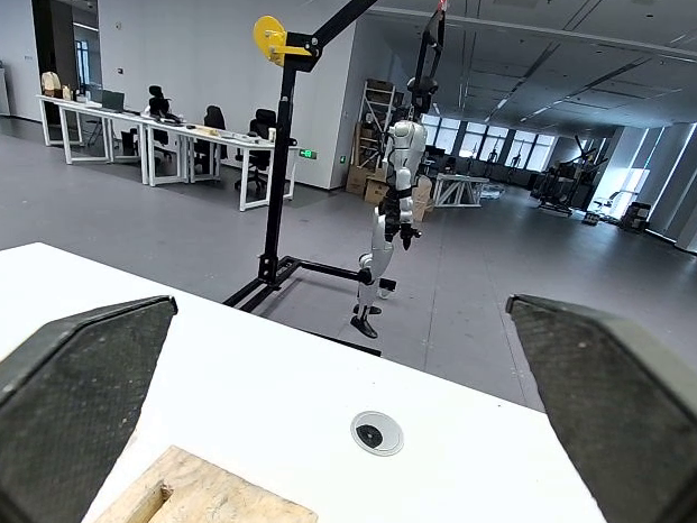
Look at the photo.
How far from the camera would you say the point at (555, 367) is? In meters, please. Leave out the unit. 0.07
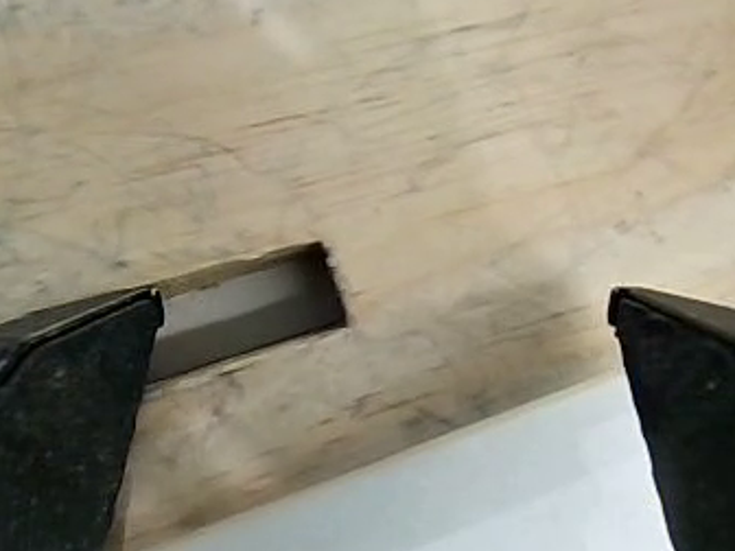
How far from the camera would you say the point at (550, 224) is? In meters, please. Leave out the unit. 0.11
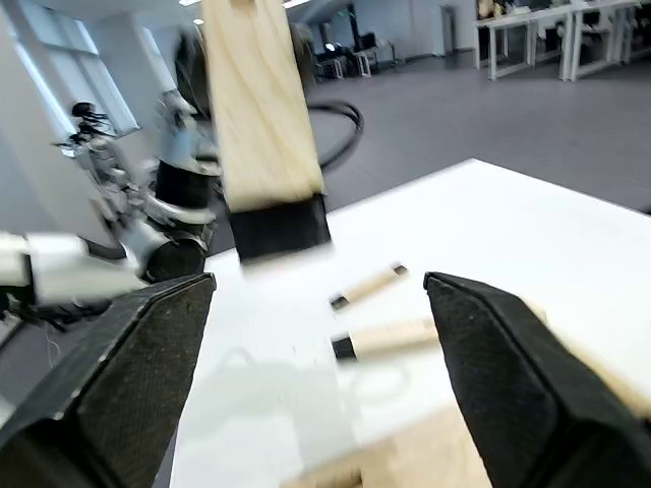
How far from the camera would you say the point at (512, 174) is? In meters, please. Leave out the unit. 0.63
